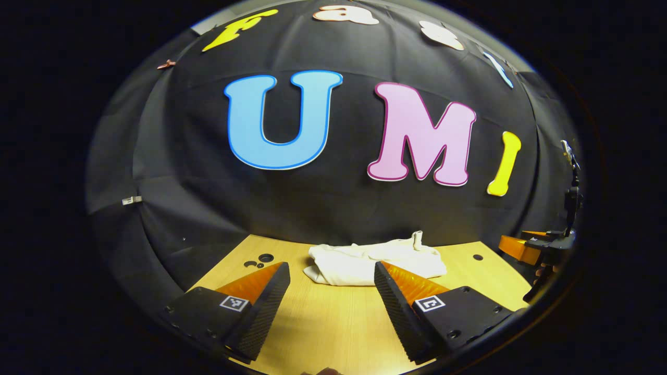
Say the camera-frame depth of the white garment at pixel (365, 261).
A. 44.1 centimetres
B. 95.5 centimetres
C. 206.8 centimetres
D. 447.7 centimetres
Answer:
A
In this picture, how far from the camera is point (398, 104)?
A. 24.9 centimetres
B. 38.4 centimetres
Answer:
B
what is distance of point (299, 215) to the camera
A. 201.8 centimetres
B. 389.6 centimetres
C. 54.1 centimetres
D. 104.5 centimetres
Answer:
C
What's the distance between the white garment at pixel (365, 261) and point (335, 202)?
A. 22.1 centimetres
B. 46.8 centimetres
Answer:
A
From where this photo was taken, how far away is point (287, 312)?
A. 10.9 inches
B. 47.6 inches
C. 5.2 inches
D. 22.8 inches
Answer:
A
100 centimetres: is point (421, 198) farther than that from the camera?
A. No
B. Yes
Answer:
A
